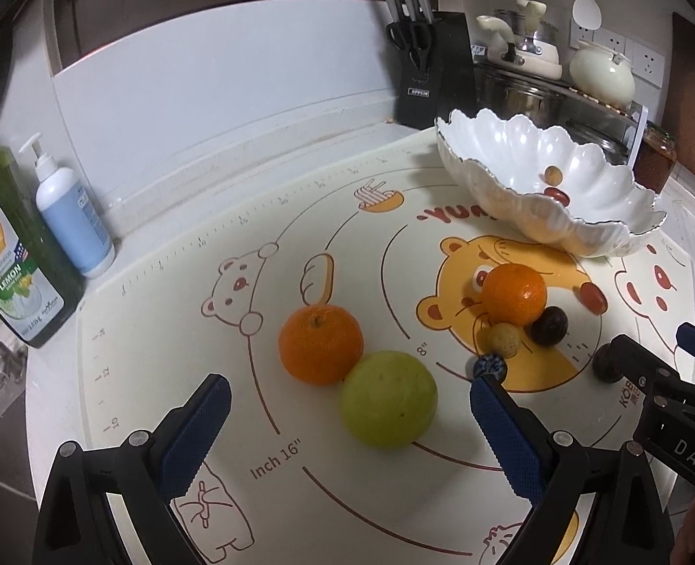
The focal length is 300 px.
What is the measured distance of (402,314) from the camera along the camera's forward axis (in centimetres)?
19.9

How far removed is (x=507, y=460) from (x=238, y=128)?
0.444 meters

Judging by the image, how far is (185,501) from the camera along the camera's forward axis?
4.57 inches

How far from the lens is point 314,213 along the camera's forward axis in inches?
11.43

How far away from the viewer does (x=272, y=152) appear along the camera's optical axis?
400 millimetres

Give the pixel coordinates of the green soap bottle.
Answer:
[17,255]

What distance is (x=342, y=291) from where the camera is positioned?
217 mm

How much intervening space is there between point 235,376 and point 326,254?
0.123 m

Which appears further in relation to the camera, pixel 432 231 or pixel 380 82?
pixel 380 82

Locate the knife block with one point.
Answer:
(431, 72)

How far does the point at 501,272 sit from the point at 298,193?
23.4cm

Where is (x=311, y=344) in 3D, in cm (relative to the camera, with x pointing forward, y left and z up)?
(14.7, 1.8, -3.1)

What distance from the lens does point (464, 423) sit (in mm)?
143

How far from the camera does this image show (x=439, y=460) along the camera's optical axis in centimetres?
13.1

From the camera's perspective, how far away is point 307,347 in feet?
0.483

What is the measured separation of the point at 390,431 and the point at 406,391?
2.0cm

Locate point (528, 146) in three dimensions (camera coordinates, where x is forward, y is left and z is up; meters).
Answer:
(0.334, -0.258, 0.198)

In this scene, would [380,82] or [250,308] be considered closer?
[250,308]

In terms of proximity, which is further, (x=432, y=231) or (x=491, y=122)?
(x=491, y=122)
